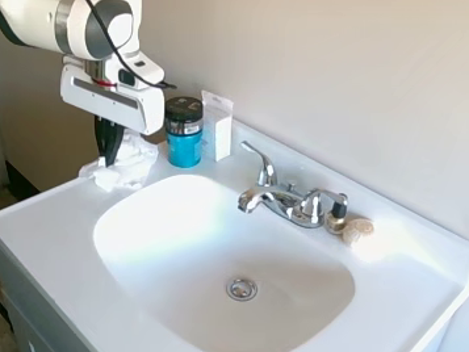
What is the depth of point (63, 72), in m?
0.88
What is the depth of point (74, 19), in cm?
68.0
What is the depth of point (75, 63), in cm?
86.6
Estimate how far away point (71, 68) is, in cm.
87.0
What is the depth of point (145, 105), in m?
0.81
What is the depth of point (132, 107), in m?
0.83
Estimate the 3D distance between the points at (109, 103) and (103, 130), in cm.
6.4
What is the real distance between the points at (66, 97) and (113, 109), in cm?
10.8
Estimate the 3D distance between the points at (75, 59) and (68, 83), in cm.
4.2
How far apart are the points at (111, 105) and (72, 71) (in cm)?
9.1
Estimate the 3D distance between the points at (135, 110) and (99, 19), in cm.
18.2
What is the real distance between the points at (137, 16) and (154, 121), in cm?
16.3
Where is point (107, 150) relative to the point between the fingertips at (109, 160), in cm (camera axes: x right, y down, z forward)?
0.1, -1.8, -2.4
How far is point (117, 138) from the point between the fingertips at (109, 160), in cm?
5.5
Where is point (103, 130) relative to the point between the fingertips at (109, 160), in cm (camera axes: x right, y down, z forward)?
-0.3, -5.1, -3.8
